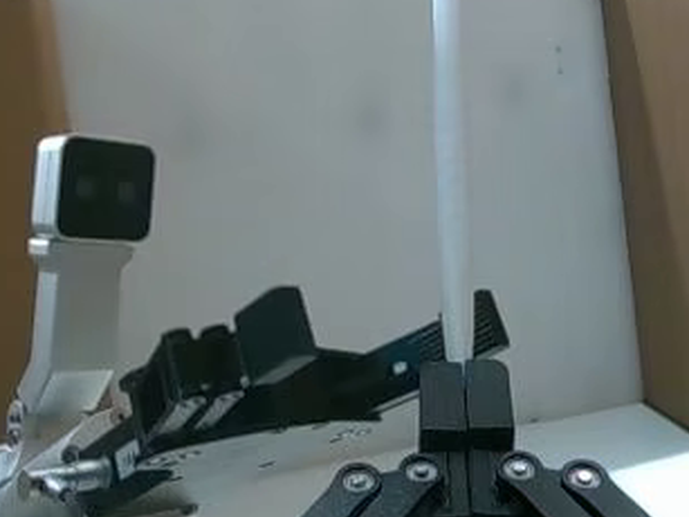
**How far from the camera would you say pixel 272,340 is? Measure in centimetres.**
About 21.4 centimetres.

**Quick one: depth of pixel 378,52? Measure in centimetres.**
About 83.0 centimetres.

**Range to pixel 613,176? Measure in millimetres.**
About 870 millimetres.

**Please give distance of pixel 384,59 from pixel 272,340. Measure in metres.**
About 0.654 metres.

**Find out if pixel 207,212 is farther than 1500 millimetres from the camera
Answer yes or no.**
No.

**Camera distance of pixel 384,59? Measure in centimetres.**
About 83.1 centimetres.

